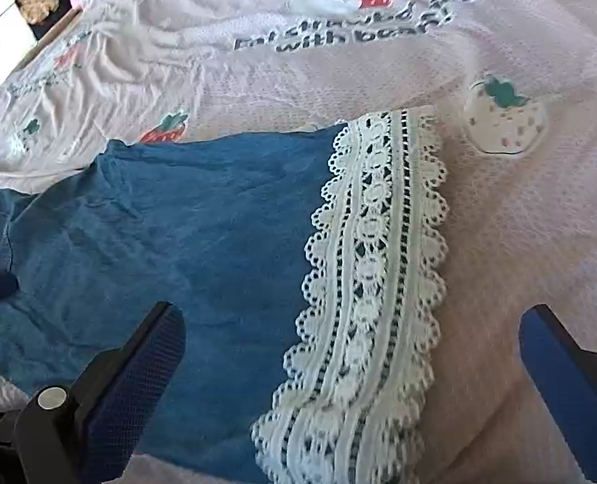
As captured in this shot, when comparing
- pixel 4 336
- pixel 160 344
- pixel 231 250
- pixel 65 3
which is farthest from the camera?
pixel 65 3

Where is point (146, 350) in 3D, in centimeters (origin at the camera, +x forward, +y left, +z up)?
(9.5, 3.6, -2.6)

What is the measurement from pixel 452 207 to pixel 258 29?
0.334 meters

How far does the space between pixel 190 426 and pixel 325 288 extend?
9.9cm

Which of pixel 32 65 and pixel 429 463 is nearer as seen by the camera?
pixel 429 463

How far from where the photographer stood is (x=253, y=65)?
381 mm

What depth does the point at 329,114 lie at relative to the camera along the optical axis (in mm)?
301

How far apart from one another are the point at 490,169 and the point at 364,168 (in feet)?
0.220

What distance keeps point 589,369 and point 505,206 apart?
13.5 cm

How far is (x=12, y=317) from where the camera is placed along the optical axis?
286 millimetres

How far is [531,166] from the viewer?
0.648ft

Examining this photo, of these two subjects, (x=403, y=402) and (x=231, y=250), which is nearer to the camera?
(x=403, y=402)

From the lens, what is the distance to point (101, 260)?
0.279 metres

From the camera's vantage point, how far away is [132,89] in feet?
1.478

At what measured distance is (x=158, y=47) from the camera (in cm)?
50.2

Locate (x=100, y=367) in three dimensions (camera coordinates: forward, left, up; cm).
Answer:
(8.4, 4.4, -2.8)

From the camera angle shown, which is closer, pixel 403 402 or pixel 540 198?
pixel 403 402

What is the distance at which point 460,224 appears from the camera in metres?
0.196

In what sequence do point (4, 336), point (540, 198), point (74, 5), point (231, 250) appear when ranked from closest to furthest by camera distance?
point (540, 198), point (231, 250), point (4, 336), point (74, 5)

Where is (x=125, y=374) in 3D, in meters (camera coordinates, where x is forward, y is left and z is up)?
(0.084, 0.038, -0.029)

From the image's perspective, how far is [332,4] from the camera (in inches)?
15.96

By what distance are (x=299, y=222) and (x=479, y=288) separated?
0.098 meters

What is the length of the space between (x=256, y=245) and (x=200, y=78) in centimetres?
25.4
